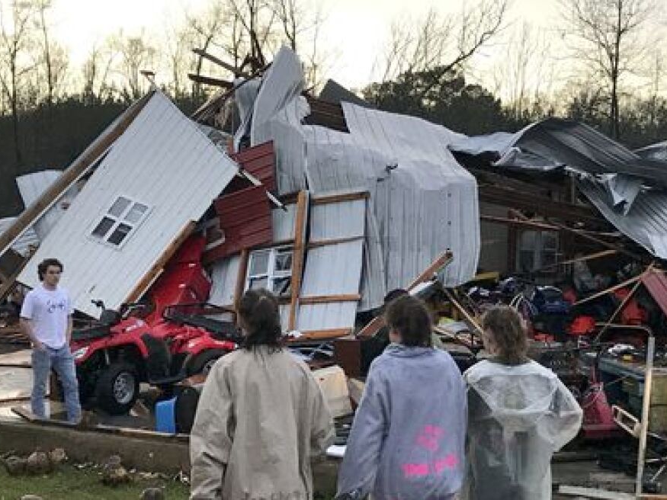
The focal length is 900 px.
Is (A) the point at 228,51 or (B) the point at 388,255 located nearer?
(B) the point at 388,255

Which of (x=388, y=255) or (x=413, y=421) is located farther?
(x=388, y=255)

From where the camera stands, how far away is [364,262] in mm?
15500

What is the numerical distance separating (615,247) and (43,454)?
12842 millimetres

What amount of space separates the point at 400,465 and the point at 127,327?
782 cm

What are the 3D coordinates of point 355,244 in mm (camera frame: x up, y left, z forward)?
(98, -380, 15359)

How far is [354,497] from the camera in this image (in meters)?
4.04

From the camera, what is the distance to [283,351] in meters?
4.23

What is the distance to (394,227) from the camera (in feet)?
53.7

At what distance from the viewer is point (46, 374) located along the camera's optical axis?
365 inches

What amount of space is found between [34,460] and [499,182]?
13.3 m

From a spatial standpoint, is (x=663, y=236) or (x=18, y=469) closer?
(x=18, y=469)

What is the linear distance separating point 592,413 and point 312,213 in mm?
7988

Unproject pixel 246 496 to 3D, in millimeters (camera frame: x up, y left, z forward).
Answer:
(-1089, 383, 3981)

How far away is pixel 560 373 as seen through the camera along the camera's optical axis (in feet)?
30.9

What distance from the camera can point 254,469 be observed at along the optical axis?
4.00 m

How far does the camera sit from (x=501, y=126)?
36.7 metres

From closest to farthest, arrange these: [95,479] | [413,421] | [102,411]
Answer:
[413,421] → [95,479] → [102,411]

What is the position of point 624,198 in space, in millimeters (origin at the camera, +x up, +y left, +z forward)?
(1056, -5970, 18120)

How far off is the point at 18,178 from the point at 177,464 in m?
18.0

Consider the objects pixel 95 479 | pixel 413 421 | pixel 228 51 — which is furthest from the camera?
pixel 228 51

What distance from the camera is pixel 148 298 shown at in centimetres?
1572

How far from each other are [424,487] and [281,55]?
15.2 m
